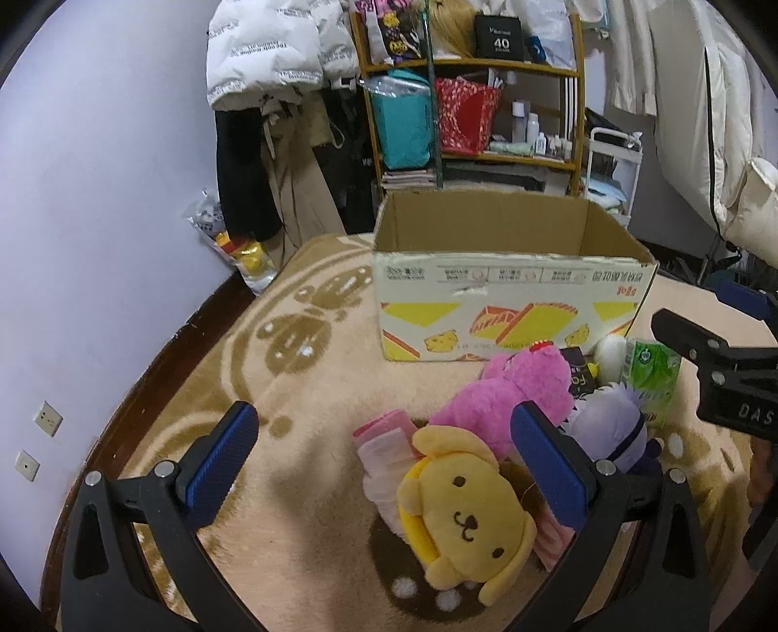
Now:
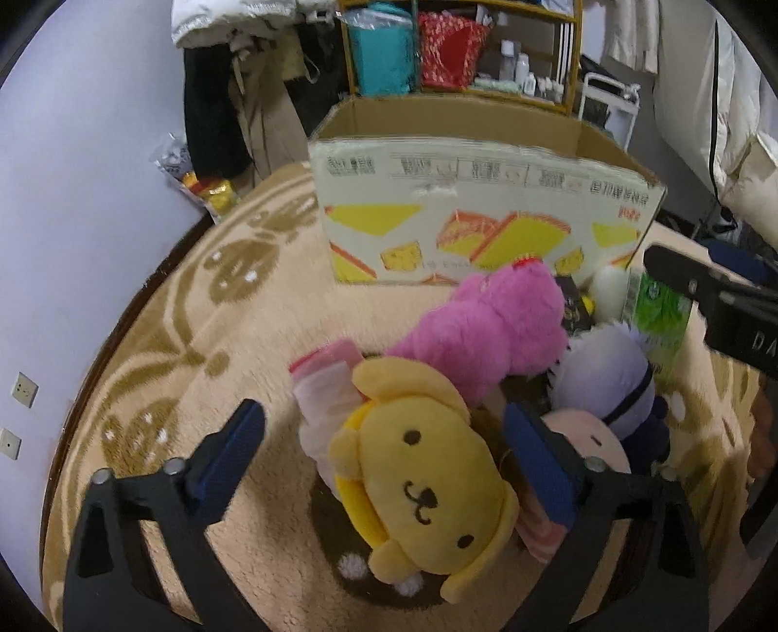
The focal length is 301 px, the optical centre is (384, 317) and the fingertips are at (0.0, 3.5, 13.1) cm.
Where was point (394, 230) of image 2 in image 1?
[436, 321]
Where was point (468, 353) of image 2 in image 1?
[496, 419]
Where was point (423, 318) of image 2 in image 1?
[460, 392]
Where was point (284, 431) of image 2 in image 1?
[347, 482]
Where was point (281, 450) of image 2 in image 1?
[345, 498]
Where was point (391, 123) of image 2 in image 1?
[424, 217]
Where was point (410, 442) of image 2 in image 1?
[458, 485]
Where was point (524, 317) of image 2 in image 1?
[539, 390]
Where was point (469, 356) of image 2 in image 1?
[498, 421]
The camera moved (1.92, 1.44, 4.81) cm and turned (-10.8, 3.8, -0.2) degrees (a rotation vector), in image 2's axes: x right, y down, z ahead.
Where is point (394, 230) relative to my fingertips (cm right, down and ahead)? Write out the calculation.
Match in image 1: (436, 321)
Lens distortion: too large to triangulate
Depth ≈ 18.4 cm
Right of the camera = (x - centre x) · depth / focal length = (394 - 384) · 18.4 / 301 = 0.6 cm
Down from the camera = (y - centre y) · depth / focal length = (230 - 317) · 18.4 / 301 = -5.3 cm
Offset = (right, down, depth) - fingertips = (0.6, -5.3, 18.4) - (0.0, 3.5, 13.1) = (0.6, -8.8, 5.3) cm
Between the fingers? no
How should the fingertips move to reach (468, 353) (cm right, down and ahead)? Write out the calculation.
Match in image 1: (496, 419)
Lens distortion: small
Corrected for the turn = (496, 419) rotated by (10.8, -3.8, 0.2) degrees = (469, 358)
Parallax in y = 358 - 353 = 5 px, too small to triangulate
Depth ≈ 14.3 cm
Right of the camera = (x - centre x) · depth / focal length = (468 - 384) · 14.3 / 301 = 4.0 cm
Down from the camera = (y - centre y) · depth / focal length = (353 - 317) · 14.3 / 301 = 1.7 cm
Offset = (right, down, depth) - fingertips = (4.0, 1.7, 14.3) - (0.0, 3.5, 13.1) = (4.0, -1.8, 1.2) cm
Between the fingers? no
